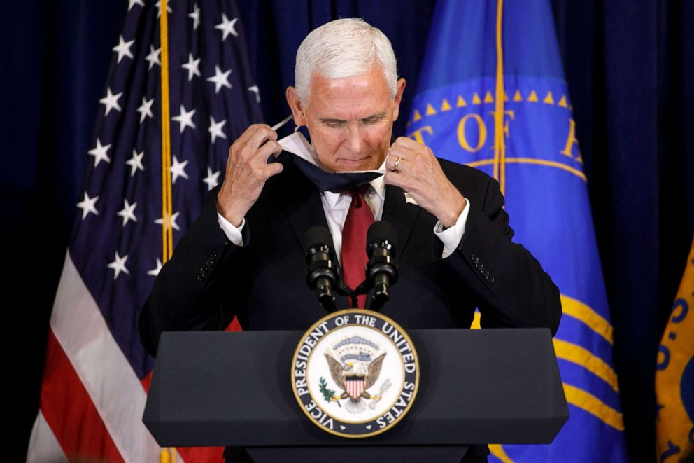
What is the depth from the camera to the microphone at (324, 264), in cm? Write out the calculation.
Edge pixels: (319, 226), (327, 311)
Actual span parallel to the image plane ≈ 21.6 cm
Span in pixels = √((327 - 319)² + (311 - 226)²) = 85 px
Focal length ≈ 4580 px
Depth = focal length × actual span / span in pixels = 4580 × 21.6 / 85 = 1163.9 cm
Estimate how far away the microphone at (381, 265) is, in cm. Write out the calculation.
Edge pixels: (380, 220), (379, 309)
Actual span parallel to the image plane ≈ 22.5 cm
Span in pixels = √((380 - 379)² + (309 - 220)²) = 89 px
Depth = focal length × actual span / span in pixels = 4580 × 22.5 / 89 = 1157.9 cm
